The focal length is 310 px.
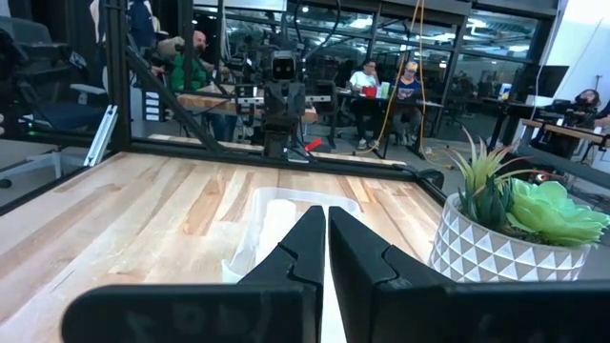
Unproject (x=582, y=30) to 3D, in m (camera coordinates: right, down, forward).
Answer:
(3.056, -1.550, 3.376)

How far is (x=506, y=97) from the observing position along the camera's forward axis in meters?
3.438

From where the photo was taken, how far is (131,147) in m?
0.735

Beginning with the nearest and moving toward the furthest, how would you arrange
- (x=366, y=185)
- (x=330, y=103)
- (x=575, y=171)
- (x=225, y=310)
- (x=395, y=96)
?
(x=225, y=310) → (x=330, y=103) → (x=366, y=185) → (x=575, y=171) → (x=395, y=96)

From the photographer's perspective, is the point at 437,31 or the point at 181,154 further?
the point at 437,31

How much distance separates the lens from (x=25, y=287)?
1.006ft

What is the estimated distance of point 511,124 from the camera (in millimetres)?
3311

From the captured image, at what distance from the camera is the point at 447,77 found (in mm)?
3793

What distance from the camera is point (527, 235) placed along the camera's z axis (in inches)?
10.94

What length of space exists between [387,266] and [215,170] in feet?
2.172

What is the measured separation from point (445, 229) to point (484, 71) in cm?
434.2

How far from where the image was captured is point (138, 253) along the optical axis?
1.244 feet

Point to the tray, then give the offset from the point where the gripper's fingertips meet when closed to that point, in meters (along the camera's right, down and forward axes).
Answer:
[276,206], offset (-0.059, 0.044, 0.445)

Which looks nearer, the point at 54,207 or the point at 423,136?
the point at 54,207

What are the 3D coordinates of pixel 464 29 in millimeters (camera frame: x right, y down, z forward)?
(1947, -1727, 3735)

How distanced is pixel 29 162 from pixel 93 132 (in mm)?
2046

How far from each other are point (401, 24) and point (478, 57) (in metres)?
1.106

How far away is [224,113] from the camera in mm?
1688
